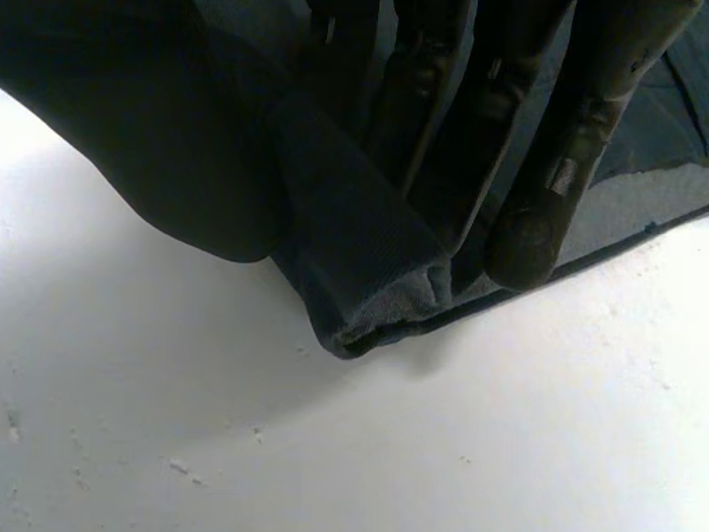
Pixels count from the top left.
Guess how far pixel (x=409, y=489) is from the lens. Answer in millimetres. Approximately 129 mm.
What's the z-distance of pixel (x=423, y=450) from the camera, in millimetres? Approximately 134 mm.
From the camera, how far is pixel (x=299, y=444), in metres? Approximately 0.124 m.
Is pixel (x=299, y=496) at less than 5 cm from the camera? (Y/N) N.
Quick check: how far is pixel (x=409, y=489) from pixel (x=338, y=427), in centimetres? Approximately 2.3 cm.
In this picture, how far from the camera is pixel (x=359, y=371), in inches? Approximately 5.4 in.
